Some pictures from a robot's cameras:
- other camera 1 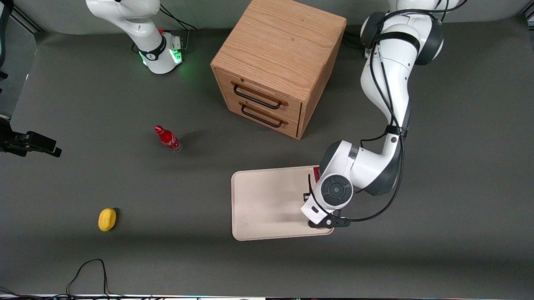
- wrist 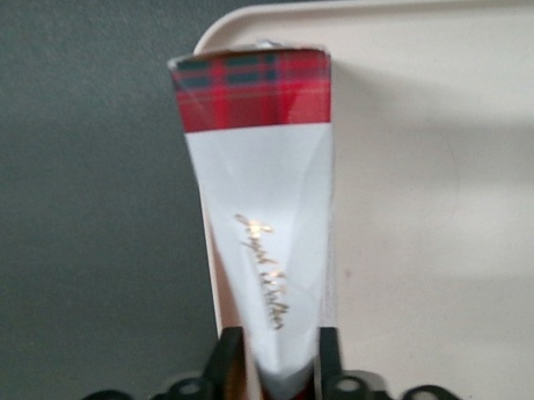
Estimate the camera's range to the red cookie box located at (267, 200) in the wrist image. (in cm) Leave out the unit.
12.8

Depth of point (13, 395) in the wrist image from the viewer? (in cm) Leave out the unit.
27.8

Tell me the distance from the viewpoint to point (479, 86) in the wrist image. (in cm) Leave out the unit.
19.4

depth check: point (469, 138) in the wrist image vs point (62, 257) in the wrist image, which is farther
point (62, 257) in the wrist image

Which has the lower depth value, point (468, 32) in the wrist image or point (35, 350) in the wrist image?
point (468, 32) in the wrist image

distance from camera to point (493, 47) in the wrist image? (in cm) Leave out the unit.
18.9

